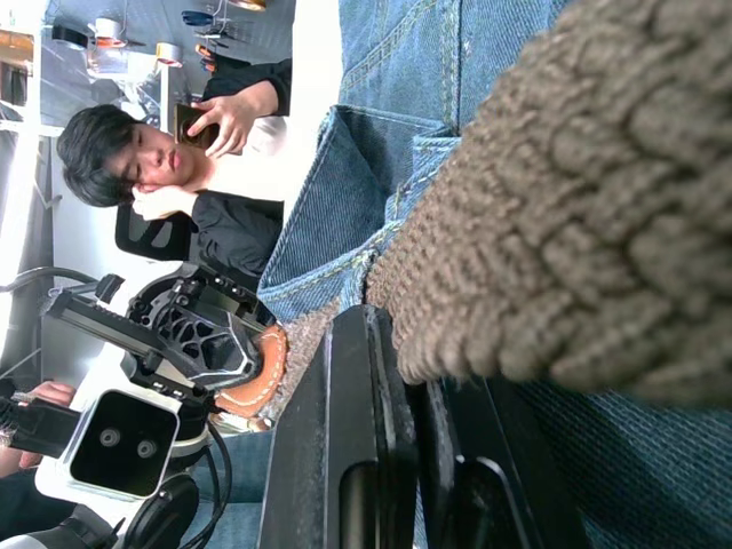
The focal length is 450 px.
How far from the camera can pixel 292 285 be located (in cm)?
15.9

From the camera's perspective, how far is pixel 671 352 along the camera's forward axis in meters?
0.042

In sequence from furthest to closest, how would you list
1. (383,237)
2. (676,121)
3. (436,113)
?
1. (436,113)
2. (383,237)
3. (676,121)

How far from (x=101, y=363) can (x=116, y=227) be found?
3.078 ft

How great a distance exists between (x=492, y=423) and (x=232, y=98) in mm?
979

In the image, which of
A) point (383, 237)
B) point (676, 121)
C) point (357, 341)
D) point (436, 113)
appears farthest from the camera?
point (436, 113)

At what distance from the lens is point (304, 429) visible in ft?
0.202

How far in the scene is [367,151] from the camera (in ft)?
0.652

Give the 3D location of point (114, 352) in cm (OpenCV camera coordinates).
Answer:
(-11.7, 3.8, 20.4)

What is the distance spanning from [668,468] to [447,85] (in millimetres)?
139

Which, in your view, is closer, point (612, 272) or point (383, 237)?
point (612, 272)

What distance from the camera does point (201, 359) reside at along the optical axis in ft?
0.627

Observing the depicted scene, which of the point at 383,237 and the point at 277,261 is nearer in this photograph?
the point at 383,237

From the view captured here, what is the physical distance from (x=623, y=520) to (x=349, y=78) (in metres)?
0.224

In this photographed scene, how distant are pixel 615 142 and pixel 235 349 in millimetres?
168

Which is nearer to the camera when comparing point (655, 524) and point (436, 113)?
point (655, 524)

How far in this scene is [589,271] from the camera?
48mm

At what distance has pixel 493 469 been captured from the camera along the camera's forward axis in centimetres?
5.7

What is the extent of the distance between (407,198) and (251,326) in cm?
9.7

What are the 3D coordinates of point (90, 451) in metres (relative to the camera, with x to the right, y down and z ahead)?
(-0.113, 0.074, 0.180)

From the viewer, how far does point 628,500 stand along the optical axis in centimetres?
7.6

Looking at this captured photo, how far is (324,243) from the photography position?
0.601 feet

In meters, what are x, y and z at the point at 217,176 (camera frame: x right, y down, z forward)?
(-0.340, -0.214, 1.014)
